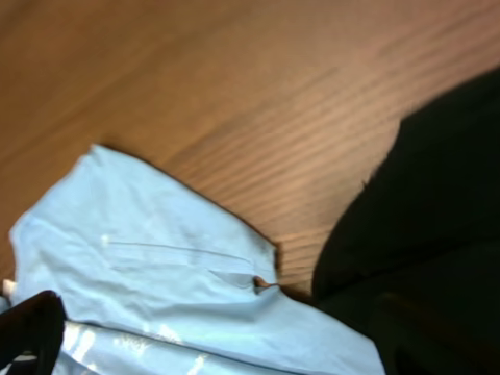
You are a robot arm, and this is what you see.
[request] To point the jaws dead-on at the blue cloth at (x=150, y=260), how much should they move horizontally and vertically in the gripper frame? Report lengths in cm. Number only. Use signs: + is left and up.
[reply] [7.4, -15.4]
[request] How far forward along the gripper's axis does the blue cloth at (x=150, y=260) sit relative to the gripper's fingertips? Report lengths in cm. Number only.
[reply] 22.7
